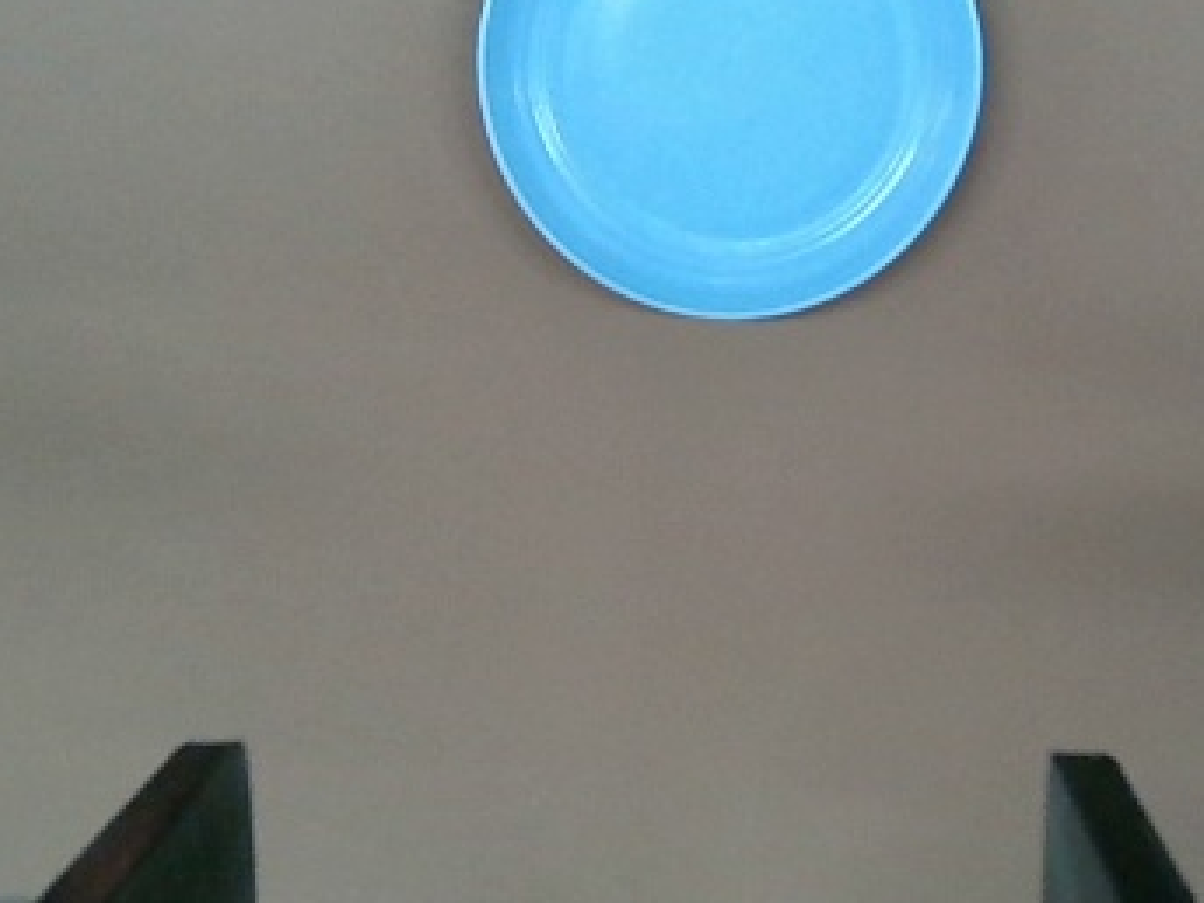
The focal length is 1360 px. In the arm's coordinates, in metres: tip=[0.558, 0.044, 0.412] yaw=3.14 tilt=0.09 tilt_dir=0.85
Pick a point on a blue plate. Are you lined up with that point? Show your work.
Blue plate: pixel (726, 68)
Spot straight below the gripper: (774, 256)
Gap right in the picture ≈ -0.018 m
Gap up in the picture ≈ 0.077 m
Picture right, in the arm's axes = (cos(yaw), sin(yaw)) = (cos(3.14), sin(3.14)) = (-1.000, 0.002)
Picture up, in the arm's axes = (-sin(yaw), cos(yaw)) = (-0.002, -1.000)
Move = gap right × picture right + gap up × picture up = -0.018 × (-1.000, 0.002) + 0.077 × (-0.002, -1.000) = (0.018, -0.077) m
Goal = tip + move = (0.558, 0.044) + (0.018, -0.077) = (0.576, -0.033) m
Length of the move = √(0.018² + (-0.077)²) = 0.079 m
Lined up (within 0.02 m)? 0.079 ≥ 0.02, so no
